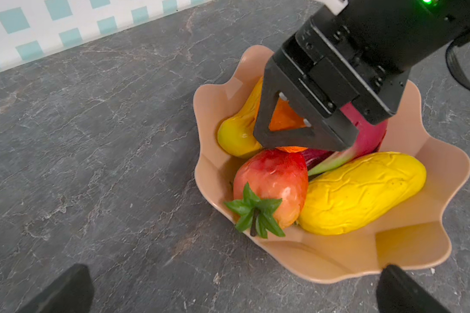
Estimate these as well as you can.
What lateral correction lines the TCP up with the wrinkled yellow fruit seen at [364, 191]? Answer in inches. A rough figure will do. 4 in to the right.
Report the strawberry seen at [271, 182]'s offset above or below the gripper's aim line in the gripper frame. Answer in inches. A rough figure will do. 2 in down.
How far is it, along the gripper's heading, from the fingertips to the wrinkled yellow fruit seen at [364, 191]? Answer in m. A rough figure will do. 0.12 m.
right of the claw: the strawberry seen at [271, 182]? Yes.
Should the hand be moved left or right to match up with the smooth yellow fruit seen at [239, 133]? Right.
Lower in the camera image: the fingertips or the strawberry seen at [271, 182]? The fingertips.
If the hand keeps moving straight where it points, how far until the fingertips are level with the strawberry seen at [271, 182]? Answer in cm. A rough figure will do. 11 cm.
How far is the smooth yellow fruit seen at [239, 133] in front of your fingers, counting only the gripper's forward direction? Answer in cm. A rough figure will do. 17 cm.
